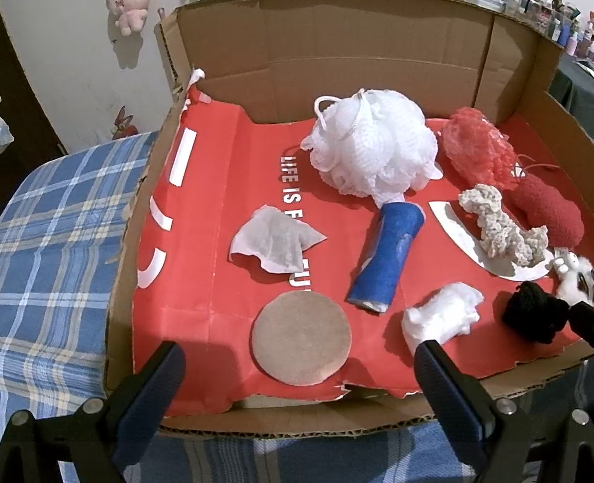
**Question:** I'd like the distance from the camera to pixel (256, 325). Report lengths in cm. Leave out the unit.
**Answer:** 16.0

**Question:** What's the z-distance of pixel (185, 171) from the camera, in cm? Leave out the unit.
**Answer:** 20.1

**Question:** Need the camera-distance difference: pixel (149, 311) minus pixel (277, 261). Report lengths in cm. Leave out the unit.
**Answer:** -3.4

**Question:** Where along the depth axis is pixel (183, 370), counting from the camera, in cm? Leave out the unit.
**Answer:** 10.1

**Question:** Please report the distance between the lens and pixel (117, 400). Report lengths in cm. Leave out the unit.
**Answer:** 6.4

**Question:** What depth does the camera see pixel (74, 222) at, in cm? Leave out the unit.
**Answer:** 23.6

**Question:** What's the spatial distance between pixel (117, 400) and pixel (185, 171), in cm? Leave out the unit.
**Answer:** 16.9

